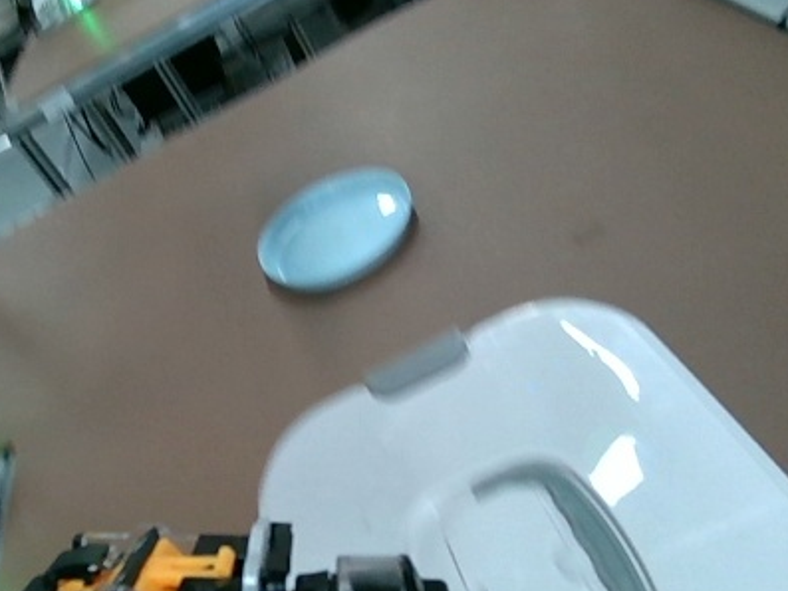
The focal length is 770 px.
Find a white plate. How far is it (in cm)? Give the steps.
Position in the image: (350, 221)
Edge pixels: (264, 272), (407, 190)
Size in pixels = √((407 − 264)² + (272 − 190)²) = 165 px
Actual size ≈ 18.3 cm
Distance = focal length × actual size ÷ size in pixels = 770 × 18.3 ÷ 165 = 85.4 cm
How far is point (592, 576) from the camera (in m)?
0.331
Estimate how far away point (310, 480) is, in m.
0.450
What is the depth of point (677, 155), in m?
0.724
